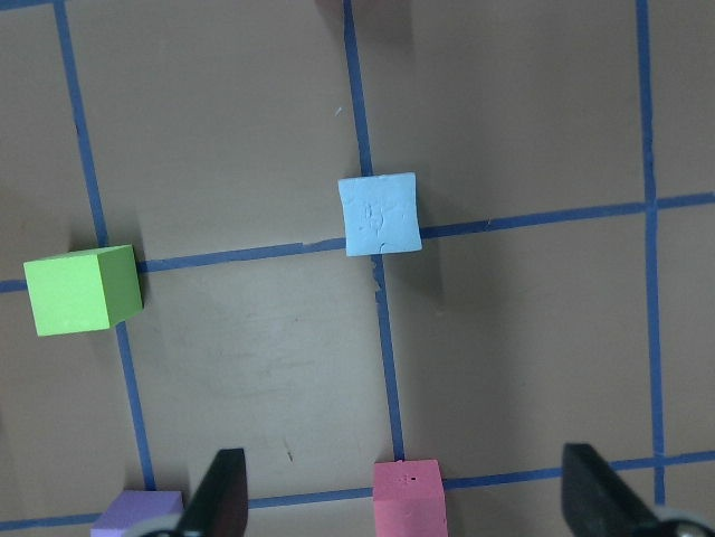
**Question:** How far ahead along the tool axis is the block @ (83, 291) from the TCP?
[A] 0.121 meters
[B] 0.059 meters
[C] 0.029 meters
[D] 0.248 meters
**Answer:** D

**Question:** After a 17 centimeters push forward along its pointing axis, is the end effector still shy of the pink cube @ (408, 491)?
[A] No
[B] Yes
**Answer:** B

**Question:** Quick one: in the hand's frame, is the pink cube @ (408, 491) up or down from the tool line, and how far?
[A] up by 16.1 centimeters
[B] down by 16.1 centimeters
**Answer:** B

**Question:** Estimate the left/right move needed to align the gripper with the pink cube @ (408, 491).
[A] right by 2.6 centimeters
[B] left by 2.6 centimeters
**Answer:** A

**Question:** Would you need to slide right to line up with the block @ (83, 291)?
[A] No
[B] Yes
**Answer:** A

